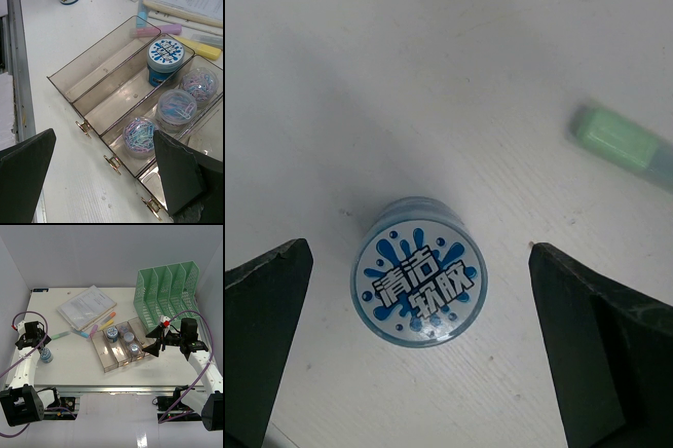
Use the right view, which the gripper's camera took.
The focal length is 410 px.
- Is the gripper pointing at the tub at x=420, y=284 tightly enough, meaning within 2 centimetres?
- nope
